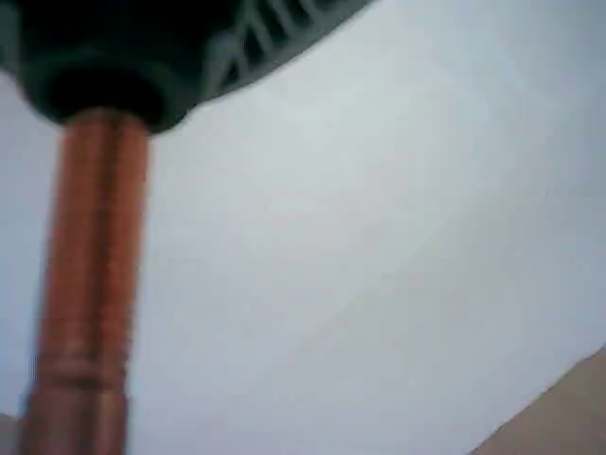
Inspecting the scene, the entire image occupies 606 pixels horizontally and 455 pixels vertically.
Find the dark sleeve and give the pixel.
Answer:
[104,76]

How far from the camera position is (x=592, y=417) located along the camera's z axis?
236 mm

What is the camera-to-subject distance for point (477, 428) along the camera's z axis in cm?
25.1
